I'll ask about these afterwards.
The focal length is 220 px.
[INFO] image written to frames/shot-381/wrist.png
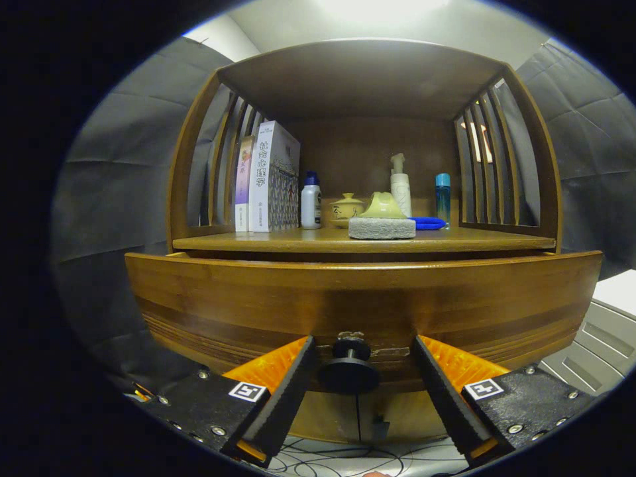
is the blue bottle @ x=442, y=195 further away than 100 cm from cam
no
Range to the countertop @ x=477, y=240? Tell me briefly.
Looks like 18 cm.
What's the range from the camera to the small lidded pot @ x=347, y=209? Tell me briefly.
The depth is 42 cm.
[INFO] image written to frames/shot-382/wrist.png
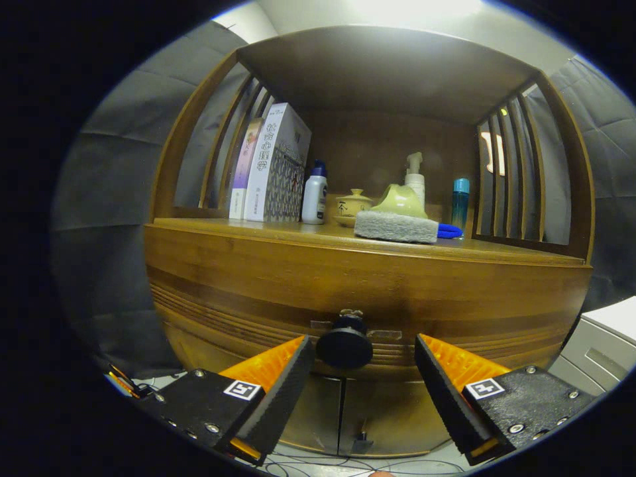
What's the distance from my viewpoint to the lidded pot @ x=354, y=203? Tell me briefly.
It's roughly 37 cm from the lens.
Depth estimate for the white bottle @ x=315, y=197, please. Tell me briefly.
Somewhere near 38 cm.
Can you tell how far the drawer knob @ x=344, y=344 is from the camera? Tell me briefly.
It's roughly 12 cm from the lens.
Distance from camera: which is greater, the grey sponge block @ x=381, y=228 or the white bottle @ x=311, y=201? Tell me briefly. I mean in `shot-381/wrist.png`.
the white bottle
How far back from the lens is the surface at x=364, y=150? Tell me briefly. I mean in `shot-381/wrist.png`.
I'd estimate 52 cm.
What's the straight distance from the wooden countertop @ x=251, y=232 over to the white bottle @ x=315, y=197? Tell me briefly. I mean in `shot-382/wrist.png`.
Looks like 22 cm.
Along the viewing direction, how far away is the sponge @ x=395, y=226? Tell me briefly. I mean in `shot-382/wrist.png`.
16 cm from the camera.
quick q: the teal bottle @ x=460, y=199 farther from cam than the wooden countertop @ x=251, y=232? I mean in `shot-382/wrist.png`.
yes
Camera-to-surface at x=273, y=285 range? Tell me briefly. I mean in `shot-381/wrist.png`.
It's 15 cm away.
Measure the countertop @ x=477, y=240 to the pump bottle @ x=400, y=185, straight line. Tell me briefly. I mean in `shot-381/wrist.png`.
roughly 28 cm
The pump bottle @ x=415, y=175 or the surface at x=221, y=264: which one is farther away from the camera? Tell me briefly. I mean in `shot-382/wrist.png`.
The more distant is the pump bottle @ x=415, y=175.
